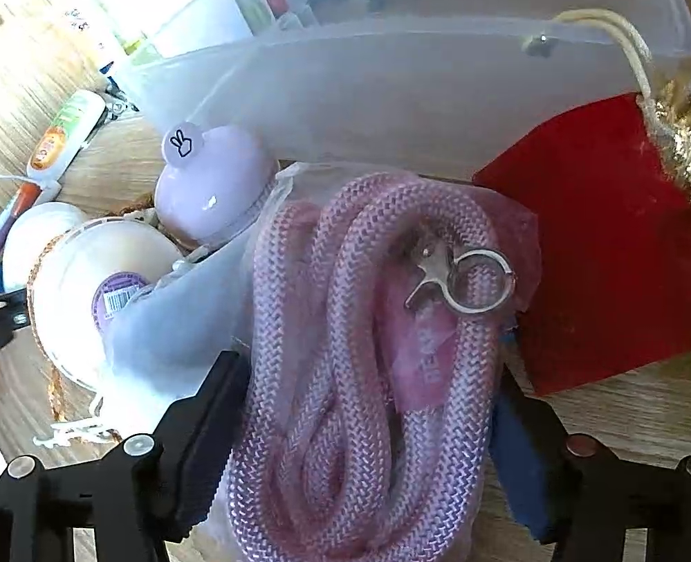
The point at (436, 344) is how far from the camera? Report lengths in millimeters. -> 99mm
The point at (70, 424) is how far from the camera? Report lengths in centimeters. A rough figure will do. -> 13cm
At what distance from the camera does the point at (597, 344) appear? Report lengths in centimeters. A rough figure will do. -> 10cm
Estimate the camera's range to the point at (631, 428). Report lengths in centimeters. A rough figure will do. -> 10cm
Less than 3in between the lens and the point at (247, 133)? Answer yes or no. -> no
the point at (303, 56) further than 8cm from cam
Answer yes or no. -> yes
